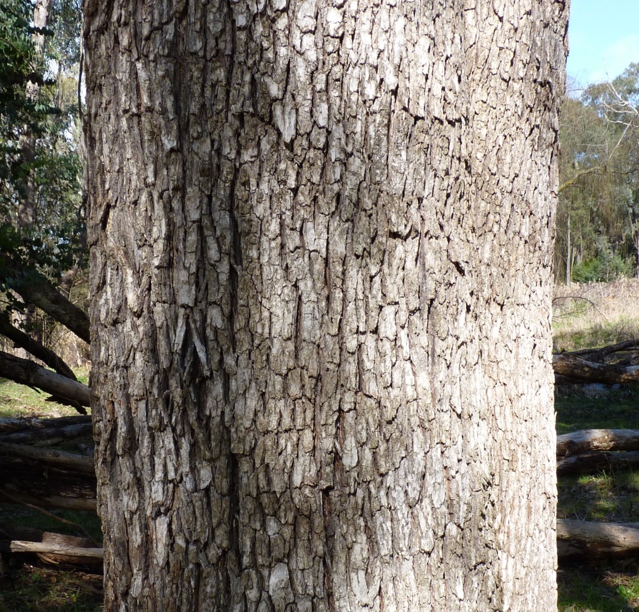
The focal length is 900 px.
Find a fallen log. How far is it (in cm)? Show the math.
Pixel: (58, 550)
Edges: (9, 544), (103, 556)
Size in the image = √((103 - 9)² + (556 - 544)²) = 95 px
Physical size ≈ 52.0 cm
Distance = focal length × physical size / size in the image = 900 × 52.0 / 95 = 492.6 cm
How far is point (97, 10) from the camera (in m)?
4.04
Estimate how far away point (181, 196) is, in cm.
400.9
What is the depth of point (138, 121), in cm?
402.0
